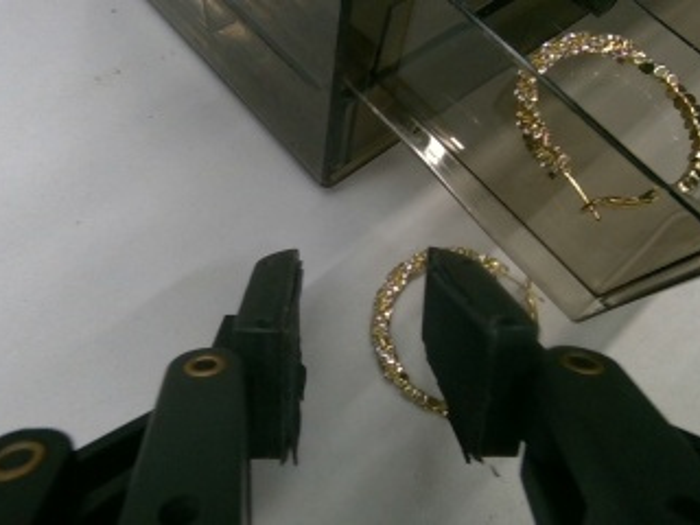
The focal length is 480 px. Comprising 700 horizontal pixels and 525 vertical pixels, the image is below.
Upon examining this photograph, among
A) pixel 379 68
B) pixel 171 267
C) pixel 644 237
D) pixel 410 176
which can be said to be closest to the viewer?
pixel 644 237

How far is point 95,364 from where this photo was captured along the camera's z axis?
108 millimetres

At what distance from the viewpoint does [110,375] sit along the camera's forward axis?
10.8 cm

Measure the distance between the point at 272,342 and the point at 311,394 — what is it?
4.6 centimetres

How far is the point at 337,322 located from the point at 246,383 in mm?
52

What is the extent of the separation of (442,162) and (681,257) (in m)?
0.043

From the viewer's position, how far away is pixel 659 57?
0.171m

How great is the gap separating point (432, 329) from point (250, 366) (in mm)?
38

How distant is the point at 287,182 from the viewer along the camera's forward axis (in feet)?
0.441

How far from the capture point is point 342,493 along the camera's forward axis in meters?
0.104

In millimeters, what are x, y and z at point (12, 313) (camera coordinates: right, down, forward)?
(-83, 13, 110)

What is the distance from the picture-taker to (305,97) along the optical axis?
0.108 meters

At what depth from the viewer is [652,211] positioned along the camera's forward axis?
0.233 ft

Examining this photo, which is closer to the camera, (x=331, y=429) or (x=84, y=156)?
(x=331, y=429)

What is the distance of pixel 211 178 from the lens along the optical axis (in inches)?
5.20

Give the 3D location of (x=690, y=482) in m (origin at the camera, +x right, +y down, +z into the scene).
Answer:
(0.035, 0.023, 0.051)

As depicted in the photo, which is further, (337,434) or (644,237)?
(337,434)

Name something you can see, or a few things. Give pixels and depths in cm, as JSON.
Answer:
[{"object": "drawer", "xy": [690, 108], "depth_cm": 11.1}, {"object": "table", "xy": [66, 246], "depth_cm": 11.9}]
